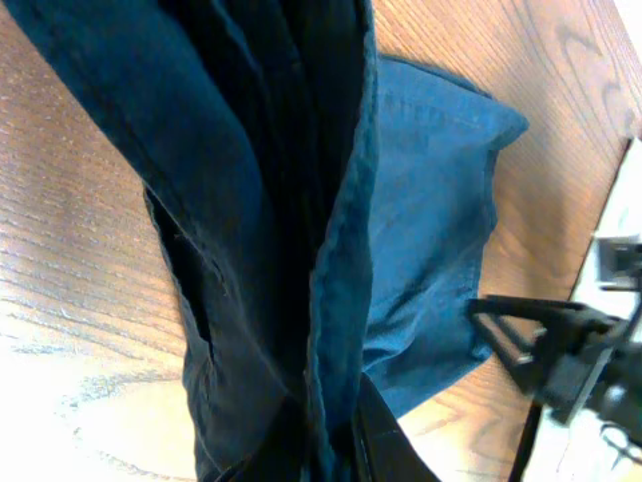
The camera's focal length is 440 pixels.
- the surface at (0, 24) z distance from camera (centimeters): 19.8
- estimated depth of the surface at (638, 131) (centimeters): 62.7
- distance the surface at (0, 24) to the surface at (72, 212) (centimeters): 8.9
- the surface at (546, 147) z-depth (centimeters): 48.5
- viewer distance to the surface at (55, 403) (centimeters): 23.8
